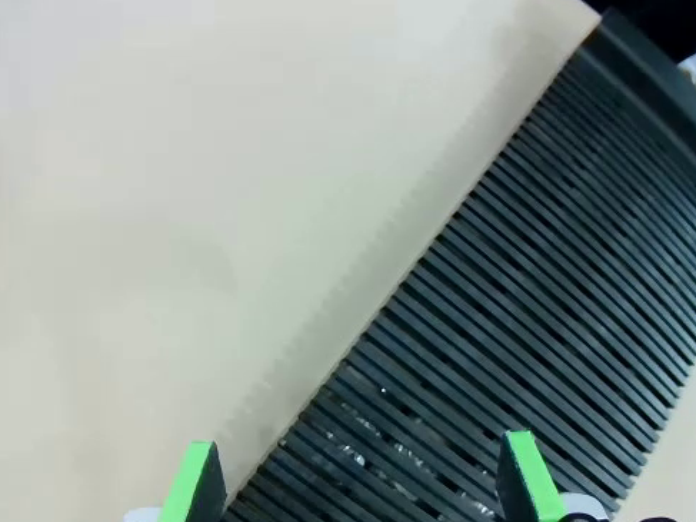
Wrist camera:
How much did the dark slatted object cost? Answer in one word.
Unknown
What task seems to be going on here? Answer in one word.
Grasping
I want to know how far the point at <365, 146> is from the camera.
Approx. 28.4 centimeters
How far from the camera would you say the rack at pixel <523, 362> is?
Approx. 24.8 centimeters
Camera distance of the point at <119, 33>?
Approx. 27.9 centimeters
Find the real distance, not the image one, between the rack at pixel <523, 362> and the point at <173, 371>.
Approx. 17.7 centimeters
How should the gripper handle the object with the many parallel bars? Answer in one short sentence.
Grip it gently by its solid edge so the thin bars don't bend.
